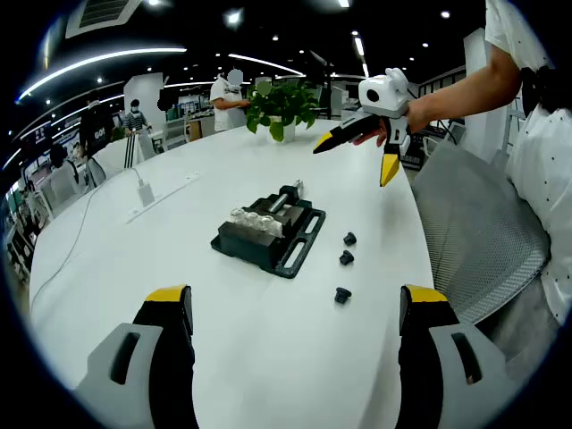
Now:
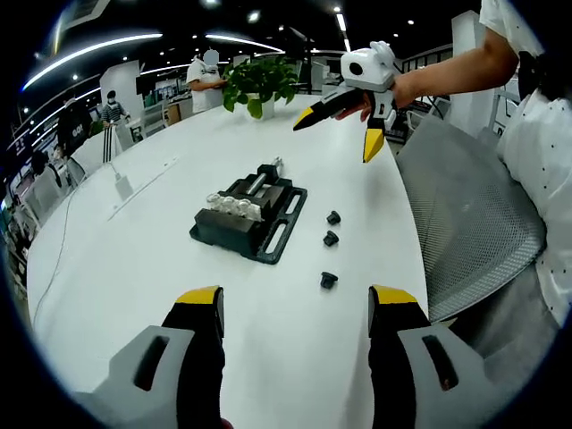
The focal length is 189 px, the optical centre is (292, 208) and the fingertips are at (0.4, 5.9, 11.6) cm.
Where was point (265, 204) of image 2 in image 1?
[287, 222]
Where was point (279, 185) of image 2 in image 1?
[299, 206]
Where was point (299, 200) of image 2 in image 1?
[318, 221]
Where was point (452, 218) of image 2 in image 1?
[464, 242]
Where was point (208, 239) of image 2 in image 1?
[229, 251]
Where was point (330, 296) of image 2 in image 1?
[344, 310]
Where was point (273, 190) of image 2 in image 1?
[293, 210]
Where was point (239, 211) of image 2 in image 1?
[261, 226]
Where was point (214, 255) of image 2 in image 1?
[233, 266]
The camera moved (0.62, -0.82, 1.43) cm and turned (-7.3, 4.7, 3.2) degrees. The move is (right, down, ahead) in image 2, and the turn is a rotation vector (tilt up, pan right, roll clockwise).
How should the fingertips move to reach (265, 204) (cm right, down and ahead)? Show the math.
In image 1: (287, 222)
Lens distortion: small
Without the rotation = (287, 222) rotated by (7.3, -4.7, -3.2) degrees = (272, 199)
Parallax in x = 272 - 265 = 7 px, too small to triangulate
Estimated depth: about 23.4 cm
Right of the camera = (x - centre x) * depth / focal length = (265 - 292) * 23.4 / 189 = -3.3 cm
Down from the camera = (y - centre y) * depth / focal length = (204 - 208) * 23.4 / 189 = -0.5 cm
Offset = (right, down, depth) - fingertips = (-3.3, -0.5, 23.4) - (0.4, 5.9, 11.6) = (-3.7, -6.4, 11.8) cm
Is that point where the fingertips would close? no
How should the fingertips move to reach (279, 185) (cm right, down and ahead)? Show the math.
In image 1: (299, 206)
Lens distortion: small
Without the rotation = (299, 206) rotated by (7.3, -4.7, -3.2) degrees = (283, 182)
Parallax in x = 283 - 279 = 4 px, too small to triangulate
Estimated depth: about 30.4 cm
Right of the camera = (x - centre x) * depth / focal length = (279 - 292) * 30.4 / 189 = -2.1 cm
Down from the camera = (y - centre y) * depth / focal length = (185 - 208) * 30.4 / 189 = -3.7 cm
Offset = (right, down, depth) - fingertips = (-2.1, -3.7, 30.4) - (0.4, 5.9, 11.6) = (-2.5, -9.6, 18.8) cm
Is that point where the fingertips would close? no
